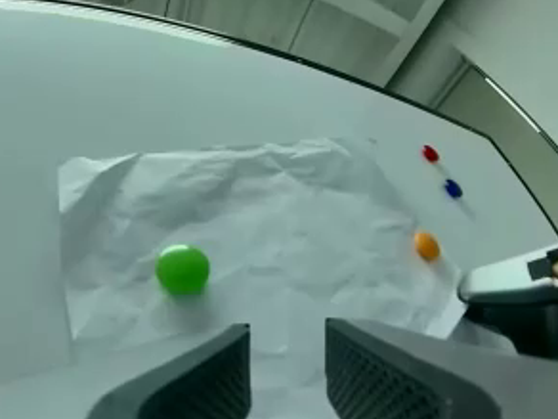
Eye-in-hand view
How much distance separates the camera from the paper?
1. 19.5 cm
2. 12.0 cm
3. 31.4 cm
1.
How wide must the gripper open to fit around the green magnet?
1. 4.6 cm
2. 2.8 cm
2.
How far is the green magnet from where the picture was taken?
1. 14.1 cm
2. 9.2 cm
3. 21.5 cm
1.
